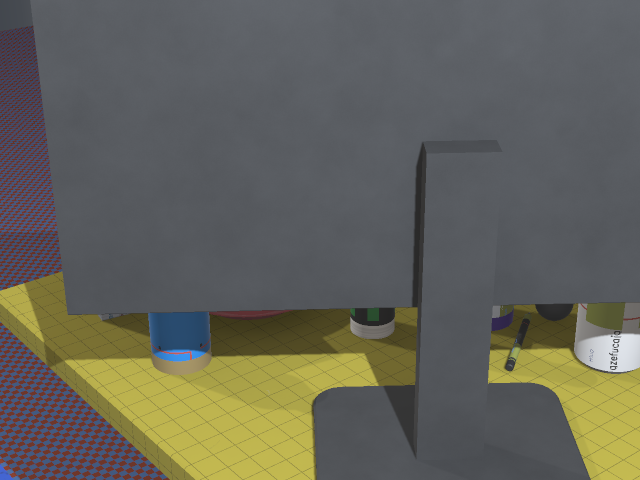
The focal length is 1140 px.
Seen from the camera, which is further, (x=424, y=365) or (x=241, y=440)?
(x=241, y=440)

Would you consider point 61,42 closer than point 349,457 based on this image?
Yes

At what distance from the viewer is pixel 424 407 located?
91.9cm

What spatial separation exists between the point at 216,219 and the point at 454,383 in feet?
0.754

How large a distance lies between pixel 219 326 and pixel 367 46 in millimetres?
436

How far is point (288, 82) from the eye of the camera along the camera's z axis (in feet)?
2.710

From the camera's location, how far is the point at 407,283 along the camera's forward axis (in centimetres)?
90.0

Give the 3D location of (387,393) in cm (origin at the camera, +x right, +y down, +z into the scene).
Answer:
(6.1, 13.8, 103.1)

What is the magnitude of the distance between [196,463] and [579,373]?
1.225ft

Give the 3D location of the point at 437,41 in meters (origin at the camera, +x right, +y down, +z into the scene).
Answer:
(0.084, -0.142, 0.816)

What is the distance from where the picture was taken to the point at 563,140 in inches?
33.54

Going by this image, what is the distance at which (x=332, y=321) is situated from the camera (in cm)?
117.1

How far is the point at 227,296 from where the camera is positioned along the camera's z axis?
35.43 inches

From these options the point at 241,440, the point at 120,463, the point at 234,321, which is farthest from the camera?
the point at 120,463

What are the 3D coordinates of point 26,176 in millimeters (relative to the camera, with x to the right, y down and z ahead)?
(-995, -215, 3876)

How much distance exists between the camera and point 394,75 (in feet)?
2.711

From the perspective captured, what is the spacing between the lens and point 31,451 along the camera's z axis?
246.1 cm

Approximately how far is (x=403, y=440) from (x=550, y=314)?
0.861 ft

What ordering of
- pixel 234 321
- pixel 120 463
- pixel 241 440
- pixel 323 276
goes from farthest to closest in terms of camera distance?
1. pixel 120 463
2. pixel 234 321
3. pixel 241 440
4. pixel 323 276

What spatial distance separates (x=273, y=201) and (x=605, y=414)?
0.374m

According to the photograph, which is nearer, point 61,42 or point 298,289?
point 61,42

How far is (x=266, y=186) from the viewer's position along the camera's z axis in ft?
2.823

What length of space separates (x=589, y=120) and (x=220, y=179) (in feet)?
0.910
